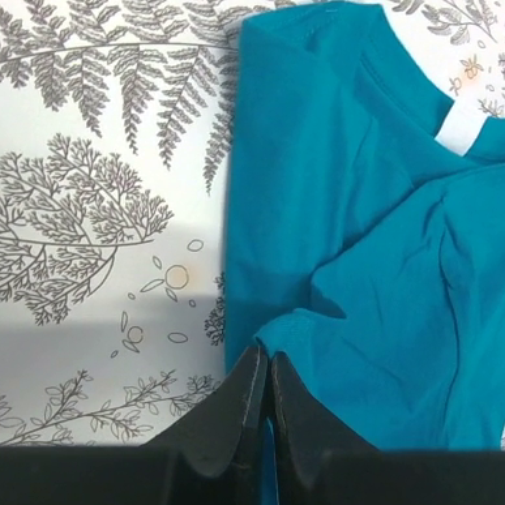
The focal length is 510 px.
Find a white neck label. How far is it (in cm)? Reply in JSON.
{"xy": [458, 132], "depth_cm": 25.5}
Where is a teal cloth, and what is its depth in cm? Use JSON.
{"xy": [380, 248], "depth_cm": 22.8}
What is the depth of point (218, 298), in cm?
19.9
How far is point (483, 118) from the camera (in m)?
0.263
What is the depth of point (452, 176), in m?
0.252
